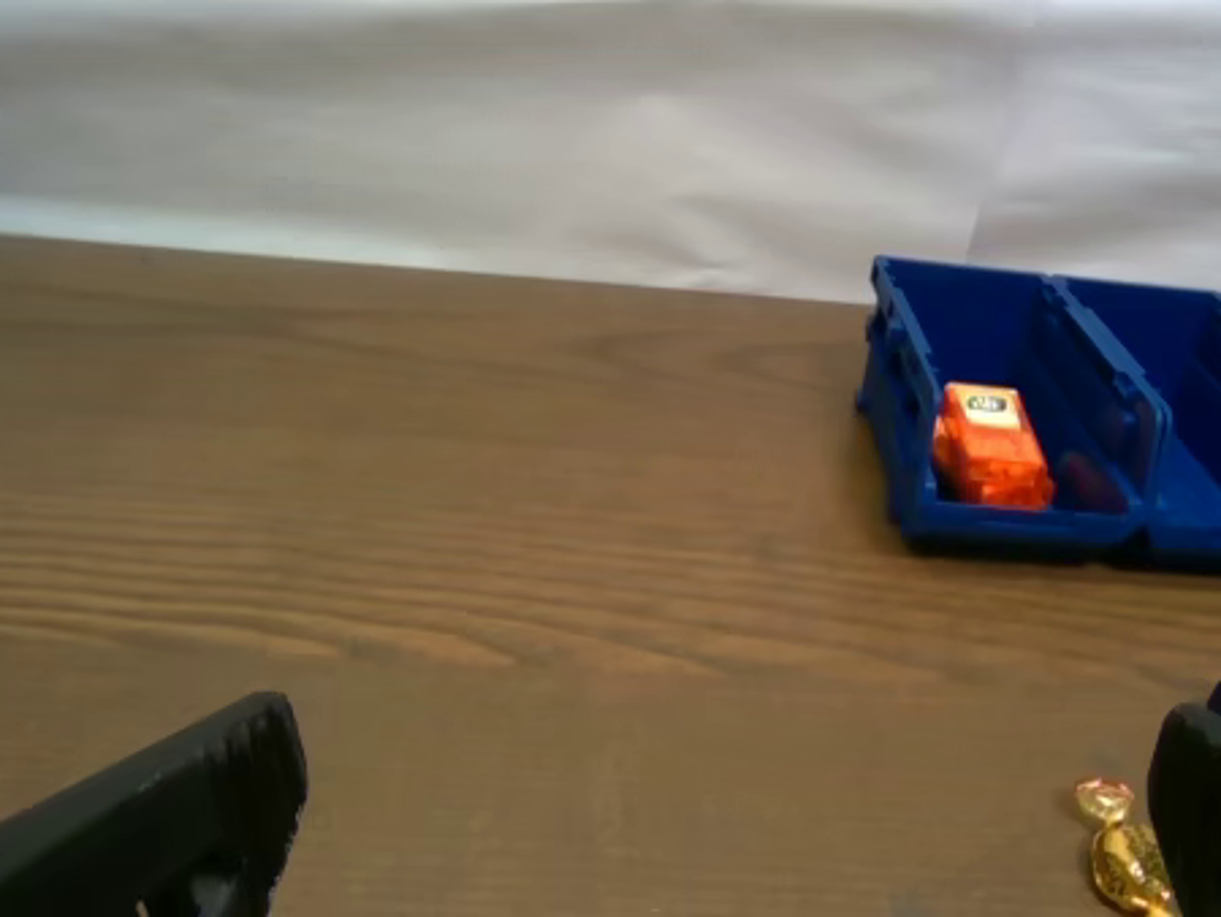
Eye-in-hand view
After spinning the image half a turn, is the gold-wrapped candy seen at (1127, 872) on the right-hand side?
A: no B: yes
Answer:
A
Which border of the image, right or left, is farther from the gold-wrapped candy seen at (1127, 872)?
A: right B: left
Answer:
B
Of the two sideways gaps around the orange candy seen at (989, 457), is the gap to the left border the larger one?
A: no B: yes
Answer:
B
